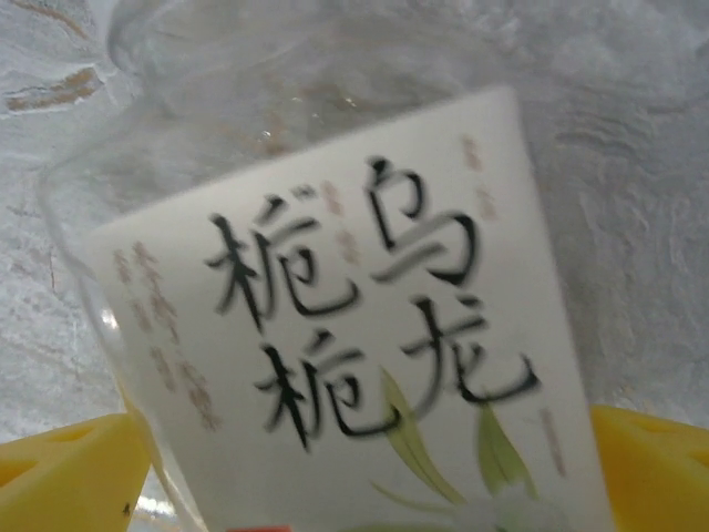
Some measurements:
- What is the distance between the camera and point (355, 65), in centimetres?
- 9.2 cm
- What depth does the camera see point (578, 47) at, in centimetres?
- 8.9 cm
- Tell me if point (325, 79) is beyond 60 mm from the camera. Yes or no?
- yes
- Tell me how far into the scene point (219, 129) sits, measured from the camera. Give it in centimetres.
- 9.7 cm
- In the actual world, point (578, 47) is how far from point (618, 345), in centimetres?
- 6.7 cm
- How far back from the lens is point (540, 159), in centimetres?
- 9.4 cm
